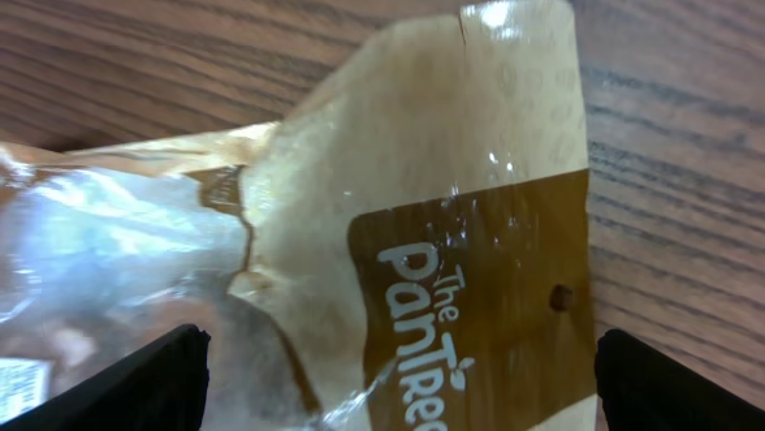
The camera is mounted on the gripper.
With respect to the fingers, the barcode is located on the left.
